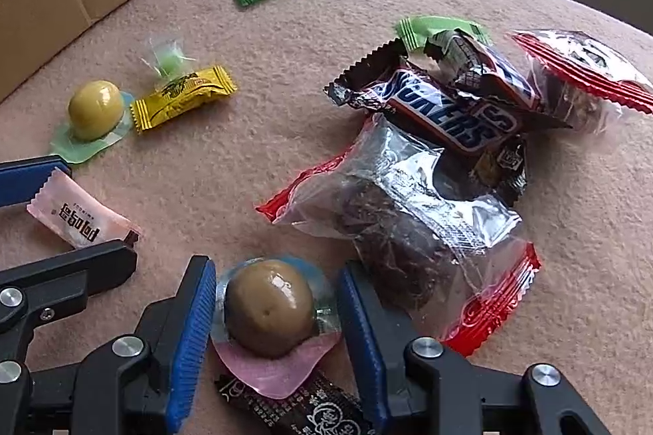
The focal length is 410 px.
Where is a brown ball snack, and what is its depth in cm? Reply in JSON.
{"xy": [267, 296], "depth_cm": 10.6}
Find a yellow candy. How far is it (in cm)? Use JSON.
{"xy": [97, 107], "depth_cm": 17.0}
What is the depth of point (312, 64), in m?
0.183
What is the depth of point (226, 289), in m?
0.125
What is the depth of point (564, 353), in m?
0.095
